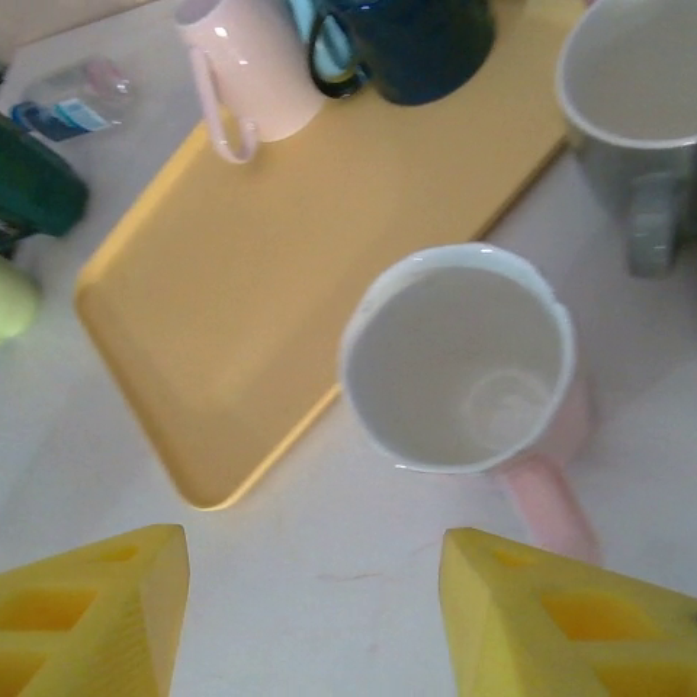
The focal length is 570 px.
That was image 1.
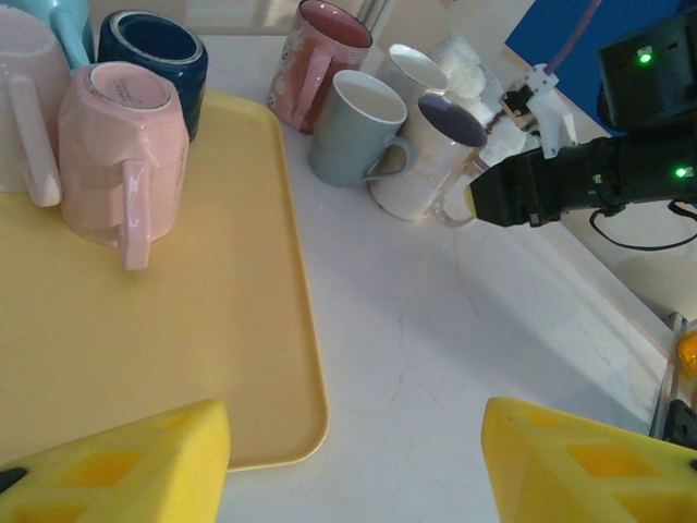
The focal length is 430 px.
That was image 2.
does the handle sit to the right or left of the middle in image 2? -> Left.
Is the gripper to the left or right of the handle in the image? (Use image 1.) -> Left.
